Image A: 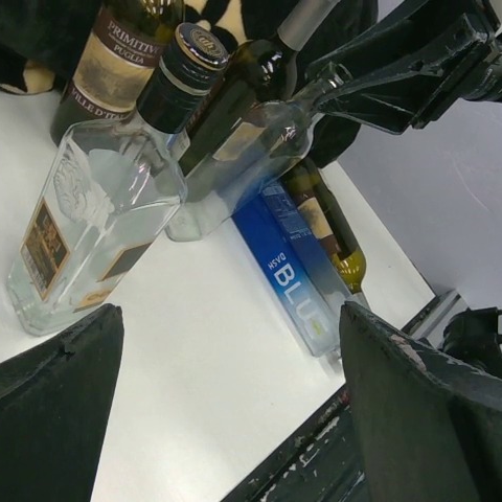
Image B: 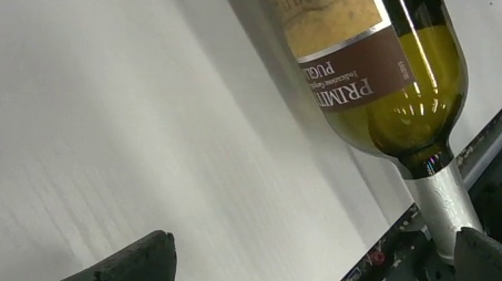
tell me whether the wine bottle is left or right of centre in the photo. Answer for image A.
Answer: Left.
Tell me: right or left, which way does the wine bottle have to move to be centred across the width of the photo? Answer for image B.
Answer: Left.
